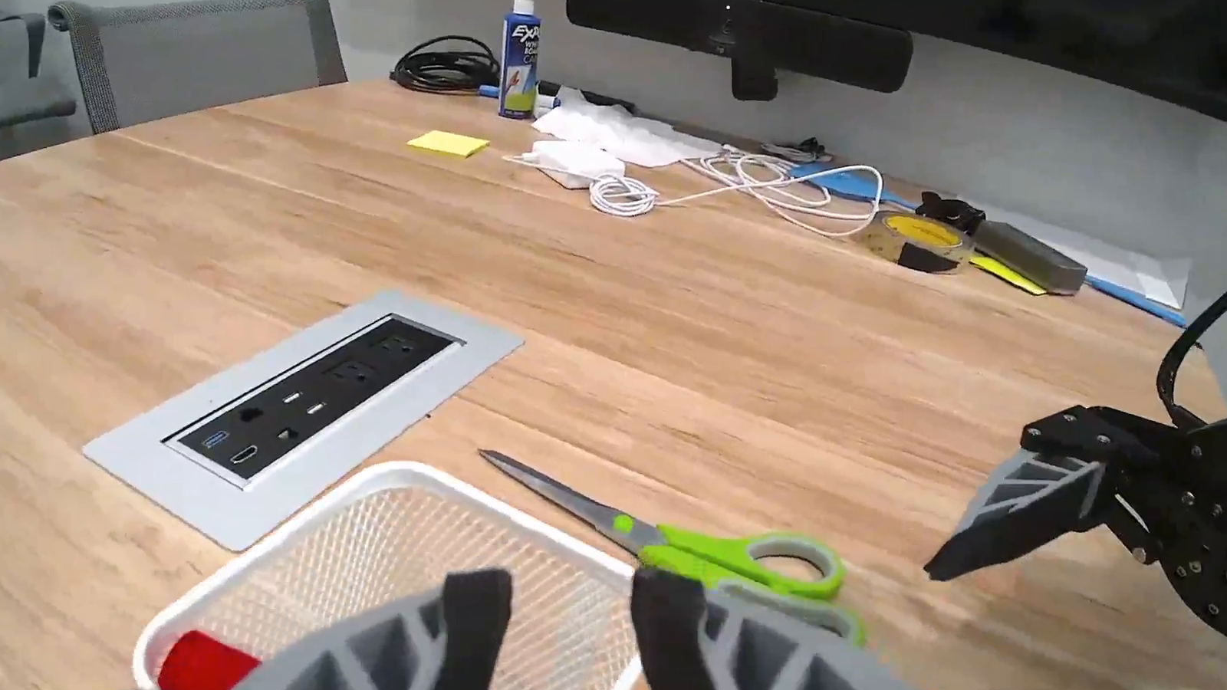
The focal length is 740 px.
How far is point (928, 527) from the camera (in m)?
0.397
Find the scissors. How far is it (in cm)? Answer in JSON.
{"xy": [810, 594], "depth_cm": 32.9}
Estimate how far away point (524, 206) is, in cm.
74.3
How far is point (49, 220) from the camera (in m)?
0.584
